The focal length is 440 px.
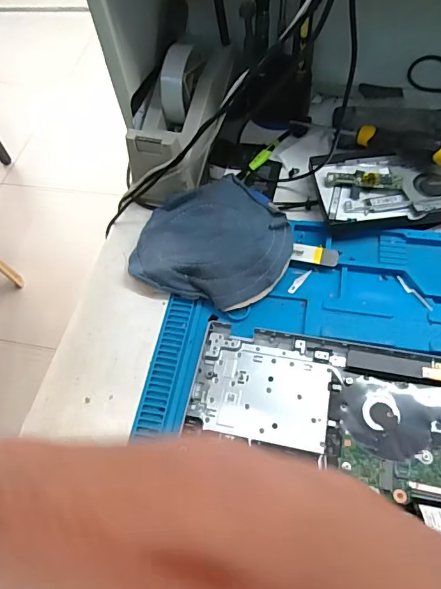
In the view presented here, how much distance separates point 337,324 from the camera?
406 mm

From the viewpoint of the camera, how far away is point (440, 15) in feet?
1.695

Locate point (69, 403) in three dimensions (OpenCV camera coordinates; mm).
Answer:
(-137, 98, 394)

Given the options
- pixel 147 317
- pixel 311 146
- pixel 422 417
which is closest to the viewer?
pixel 422 417

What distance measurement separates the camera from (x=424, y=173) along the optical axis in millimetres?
477

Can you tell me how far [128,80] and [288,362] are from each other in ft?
1.092

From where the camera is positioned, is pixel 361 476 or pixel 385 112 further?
pixel 385 112

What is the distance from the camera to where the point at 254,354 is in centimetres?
39.9

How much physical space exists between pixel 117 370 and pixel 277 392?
0.150 m

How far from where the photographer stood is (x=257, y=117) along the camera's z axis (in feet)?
1.831

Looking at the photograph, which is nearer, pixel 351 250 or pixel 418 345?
pixel 418 345

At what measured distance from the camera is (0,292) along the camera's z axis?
1388 millimetres

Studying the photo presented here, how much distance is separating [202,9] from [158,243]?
0.337 meters

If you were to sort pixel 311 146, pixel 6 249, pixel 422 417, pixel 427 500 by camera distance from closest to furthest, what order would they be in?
pixel 427 500
pixel 422 417
pixel 311 146
pixel 6 249

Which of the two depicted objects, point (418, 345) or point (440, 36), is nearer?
point (418, 345)

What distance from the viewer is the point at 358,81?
58.8cm

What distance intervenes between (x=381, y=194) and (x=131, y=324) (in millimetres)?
299

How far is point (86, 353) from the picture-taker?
1.386 ft

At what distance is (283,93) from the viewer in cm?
54.8

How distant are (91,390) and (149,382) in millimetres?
55

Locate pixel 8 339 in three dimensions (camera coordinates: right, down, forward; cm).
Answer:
(-62.2, 13.2, 128.1)

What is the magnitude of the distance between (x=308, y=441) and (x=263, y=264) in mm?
173

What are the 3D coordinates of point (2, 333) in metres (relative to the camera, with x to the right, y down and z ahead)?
(-0.651, 0.115, 1.301)
